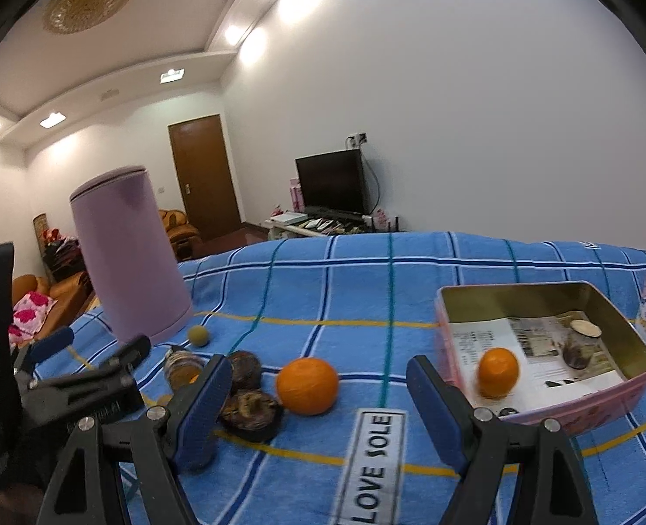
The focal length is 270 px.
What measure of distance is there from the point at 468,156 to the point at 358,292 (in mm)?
1222

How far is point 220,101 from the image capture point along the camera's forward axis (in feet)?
12.211

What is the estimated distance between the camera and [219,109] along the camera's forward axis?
3.756m

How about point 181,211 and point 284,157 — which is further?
point 181,211

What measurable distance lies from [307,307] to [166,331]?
19.1cm

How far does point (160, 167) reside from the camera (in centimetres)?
348.2

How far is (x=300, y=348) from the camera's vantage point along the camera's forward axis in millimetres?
253

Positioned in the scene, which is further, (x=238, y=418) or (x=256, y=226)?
(x=256, y=226)

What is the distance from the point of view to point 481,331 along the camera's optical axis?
227mm

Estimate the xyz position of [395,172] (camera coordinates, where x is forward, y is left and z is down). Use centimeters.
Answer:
(156.9, -45.1, -56.5)

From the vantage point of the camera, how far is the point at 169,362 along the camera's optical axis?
7.91 inches

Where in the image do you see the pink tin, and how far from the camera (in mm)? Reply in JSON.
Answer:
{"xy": [516, 288], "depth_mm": 216}

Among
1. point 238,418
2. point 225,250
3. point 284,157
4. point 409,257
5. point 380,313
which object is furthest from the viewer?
point 225,250

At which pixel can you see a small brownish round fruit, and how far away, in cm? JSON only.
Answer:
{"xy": [198, 335], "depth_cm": 27.2}

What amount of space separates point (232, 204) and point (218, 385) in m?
4.552

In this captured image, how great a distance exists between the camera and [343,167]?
1.742m

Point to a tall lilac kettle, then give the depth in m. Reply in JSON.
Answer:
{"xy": [127, 257], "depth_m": 0.260}

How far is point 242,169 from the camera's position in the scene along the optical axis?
379.4 cm

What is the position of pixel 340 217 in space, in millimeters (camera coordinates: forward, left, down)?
(1912, -127, -326)

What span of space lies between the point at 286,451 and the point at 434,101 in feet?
5.079

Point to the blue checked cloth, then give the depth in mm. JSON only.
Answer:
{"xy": [359, 274], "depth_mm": 314}

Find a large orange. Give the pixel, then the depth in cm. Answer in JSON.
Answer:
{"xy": [308, 385], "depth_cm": 16.9}
